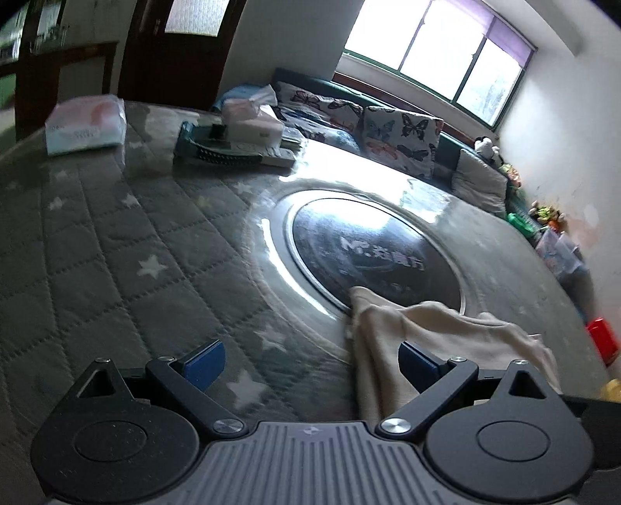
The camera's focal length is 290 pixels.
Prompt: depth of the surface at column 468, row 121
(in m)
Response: The surface at column 468, row 121 sits about 2.415m away.

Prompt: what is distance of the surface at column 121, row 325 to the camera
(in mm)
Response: About 154mm.

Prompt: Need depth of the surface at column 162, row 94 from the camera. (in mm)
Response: 1717mm.

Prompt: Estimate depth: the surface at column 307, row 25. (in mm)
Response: Looks like 1432mm.

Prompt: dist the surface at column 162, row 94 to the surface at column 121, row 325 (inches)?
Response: The distance is about 93.2in.

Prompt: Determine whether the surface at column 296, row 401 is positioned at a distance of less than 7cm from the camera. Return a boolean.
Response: false

